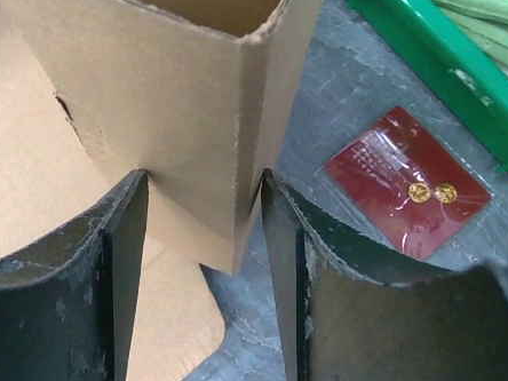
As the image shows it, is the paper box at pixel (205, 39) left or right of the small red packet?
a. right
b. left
b
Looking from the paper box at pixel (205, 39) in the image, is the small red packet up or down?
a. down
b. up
a
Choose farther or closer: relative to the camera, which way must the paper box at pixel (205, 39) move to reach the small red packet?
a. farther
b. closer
a
